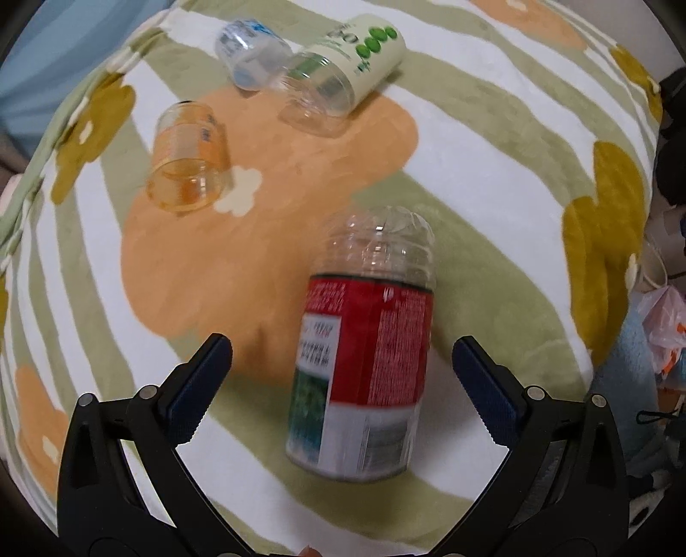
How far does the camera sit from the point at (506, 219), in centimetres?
16.3

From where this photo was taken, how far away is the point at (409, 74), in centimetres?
20.2

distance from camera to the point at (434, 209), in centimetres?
17.3

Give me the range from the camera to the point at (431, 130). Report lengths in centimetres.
18.6

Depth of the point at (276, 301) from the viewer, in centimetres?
17.1

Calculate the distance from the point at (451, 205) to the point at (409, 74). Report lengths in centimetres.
15.1

